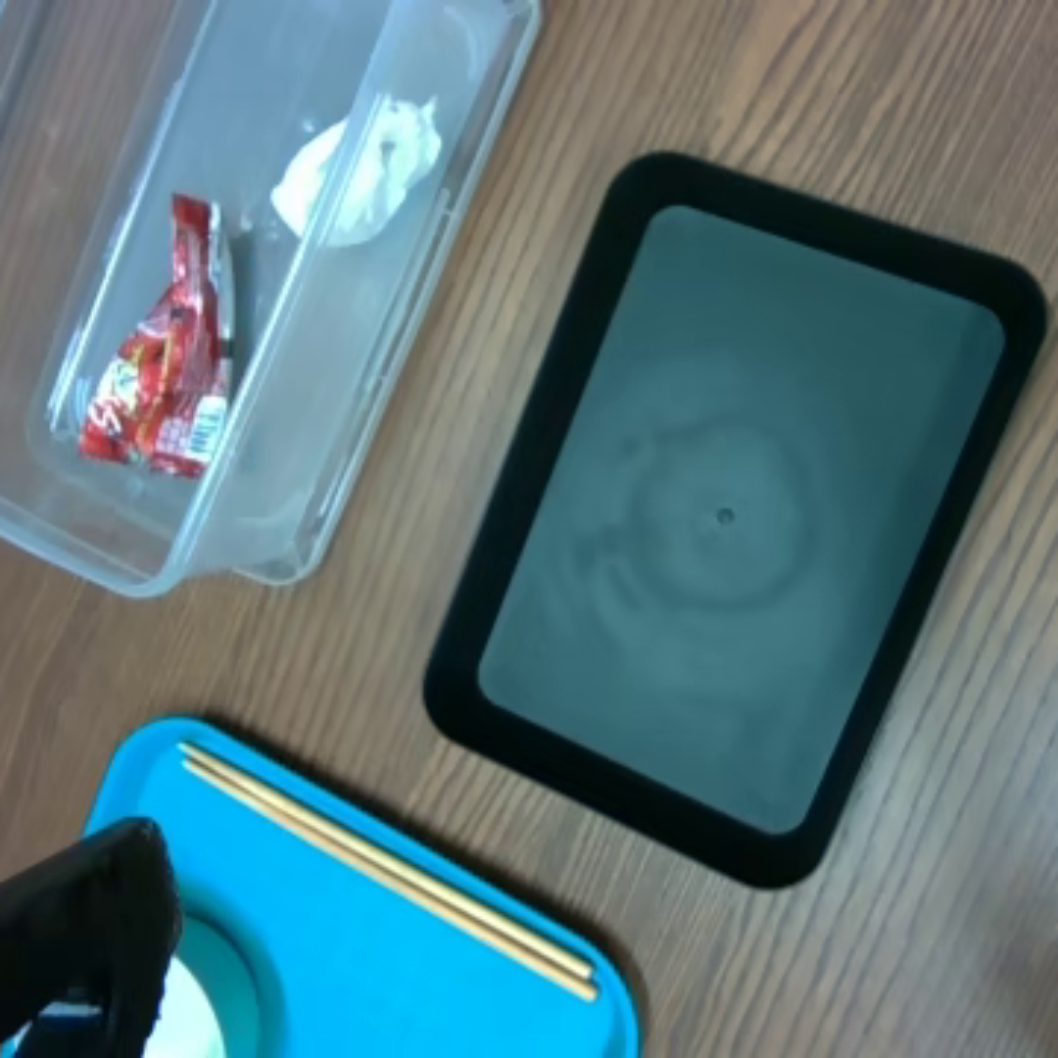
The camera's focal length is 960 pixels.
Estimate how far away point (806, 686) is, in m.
0.422
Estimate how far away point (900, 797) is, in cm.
41.5
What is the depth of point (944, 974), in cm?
41.2
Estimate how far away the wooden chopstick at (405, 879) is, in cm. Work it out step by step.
Real size ≈ 23.8 cm
Opposite edges: (186, 758), (595, 985)
Apparent size = √((595 - 186)² + (985 - 758)²) = 468 px
Depth = focal length × real size / apparent size = 960 × 23.8 / 468 = 48.8 cm
